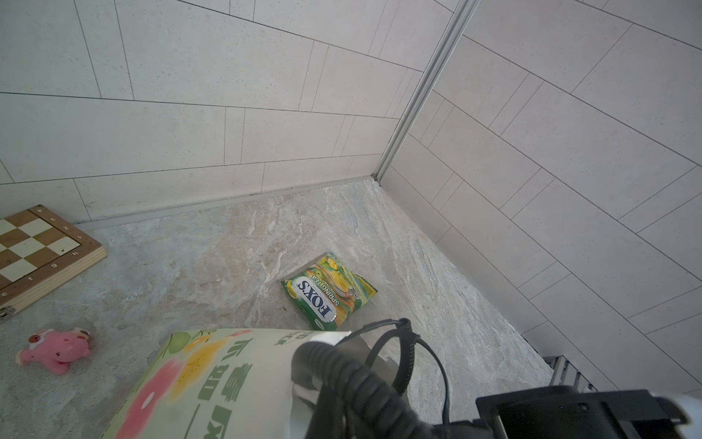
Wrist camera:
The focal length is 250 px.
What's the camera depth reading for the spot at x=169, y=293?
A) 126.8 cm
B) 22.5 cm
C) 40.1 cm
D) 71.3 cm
C) 40.1 cm
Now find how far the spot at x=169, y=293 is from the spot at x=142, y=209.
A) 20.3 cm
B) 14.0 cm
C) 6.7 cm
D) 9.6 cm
A) 20.3 cm
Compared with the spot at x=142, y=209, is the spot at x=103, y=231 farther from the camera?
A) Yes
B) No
B) No
